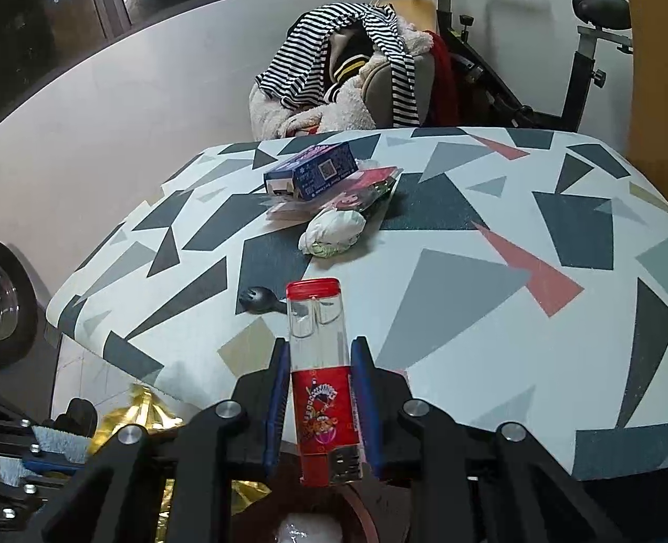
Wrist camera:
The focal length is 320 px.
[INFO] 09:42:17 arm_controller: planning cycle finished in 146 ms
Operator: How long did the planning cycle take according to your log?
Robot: The planning cycle took 146 ms.
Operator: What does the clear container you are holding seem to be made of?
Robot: Clear plastic
Operator: Okay, how far behind the desk seen at (530,353) does the flat red packet seen at (362,190) sit?
Robot: 0.150 m.
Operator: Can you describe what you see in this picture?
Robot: A gripper holds a clear container with a red lid and red label in front of a table covered in a geometric pattern, with a small blue box, a crumpled white wad and a dark spoon-like utensil on it, and a chair piled with fabrics and what looks like an exercise bike behind.
Operator: How far away does the spot seen at (310,542) sit from the point where this was shot?
Robot: 0.379 m.
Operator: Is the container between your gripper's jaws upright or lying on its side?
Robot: It is upright.
